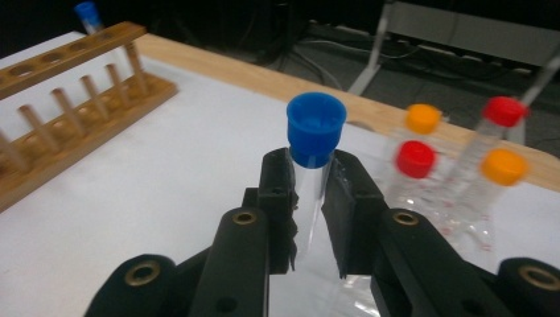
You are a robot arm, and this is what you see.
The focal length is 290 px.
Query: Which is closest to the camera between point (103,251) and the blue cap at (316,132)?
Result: That's the blue cap at (316,132).
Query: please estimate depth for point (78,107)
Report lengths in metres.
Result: Depth: 0.353 m.
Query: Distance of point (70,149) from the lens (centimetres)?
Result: It's about 30.3 cm away.
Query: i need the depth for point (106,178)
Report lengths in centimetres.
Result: About 29.7 cm.
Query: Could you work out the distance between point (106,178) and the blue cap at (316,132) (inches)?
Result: Approximately 11.8 in.
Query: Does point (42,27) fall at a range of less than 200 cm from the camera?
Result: yes
